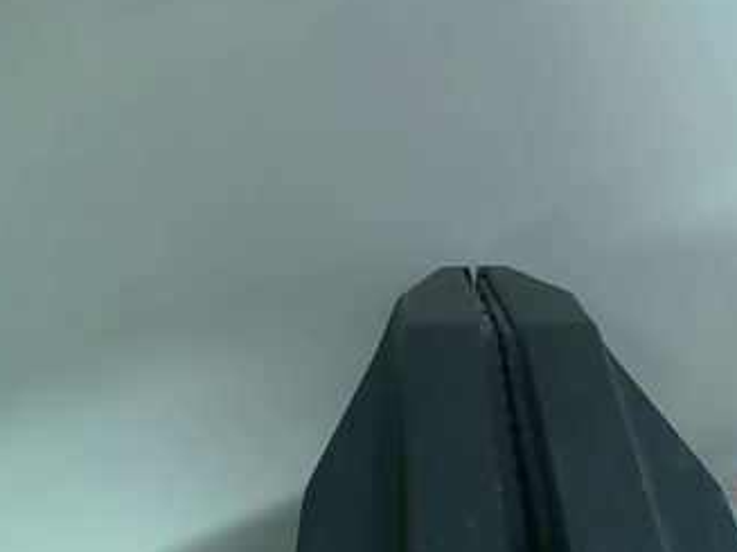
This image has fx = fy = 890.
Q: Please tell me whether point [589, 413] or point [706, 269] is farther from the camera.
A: Point [706, 269] sits farther back.
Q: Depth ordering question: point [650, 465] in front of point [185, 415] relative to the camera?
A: yes
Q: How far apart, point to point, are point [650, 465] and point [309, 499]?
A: 2.6 centimetres
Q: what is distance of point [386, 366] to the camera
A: Its depth is about 7.4 centimetres.
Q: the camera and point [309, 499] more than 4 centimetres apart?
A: yes
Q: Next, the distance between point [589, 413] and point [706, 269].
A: I get 4.3 centimetres.
